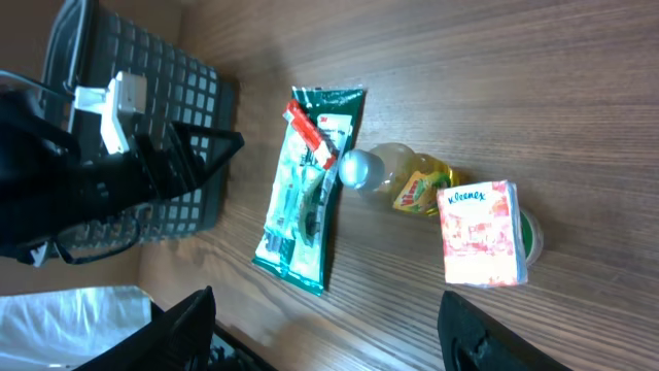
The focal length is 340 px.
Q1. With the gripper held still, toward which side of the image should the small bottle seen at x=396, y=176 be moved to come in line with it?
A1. Left

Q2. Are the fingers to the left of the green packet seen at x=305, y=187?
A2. Nope

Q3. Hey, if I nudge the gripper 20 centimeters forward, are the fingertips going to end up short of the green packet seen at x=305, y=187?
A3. Yep

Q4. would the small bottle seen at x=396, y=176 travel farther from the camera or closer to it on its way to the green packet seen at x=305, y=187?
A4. Farther

